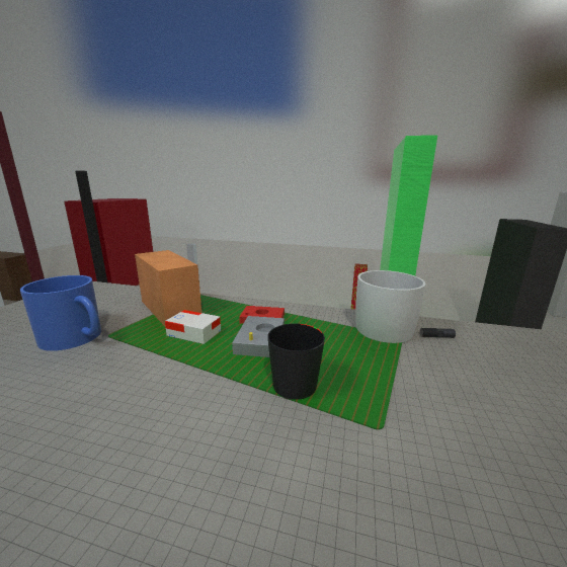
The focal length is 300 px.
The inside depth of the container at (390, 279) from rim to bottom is 8 cm.
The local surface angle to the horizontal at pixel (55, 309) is 89°.
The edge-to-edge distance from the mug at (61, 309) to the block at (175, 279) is 8 cm.
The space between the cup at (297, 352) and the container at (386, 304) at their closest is 13 cm.
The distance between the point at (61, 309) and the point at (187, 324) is 17 cm.
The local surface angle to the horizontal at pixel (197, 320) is 0°.
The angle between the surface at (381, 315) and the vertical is 3°.
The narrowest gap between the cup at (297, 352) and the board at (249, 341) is 3 cm.
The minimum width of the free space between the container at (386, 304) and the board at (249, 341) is 12 cm.
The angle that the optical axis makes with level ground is 18°.
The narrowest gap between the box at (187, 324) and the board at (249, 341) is 4 cm.
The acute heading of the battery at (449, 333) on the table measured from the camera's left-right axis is 3°.
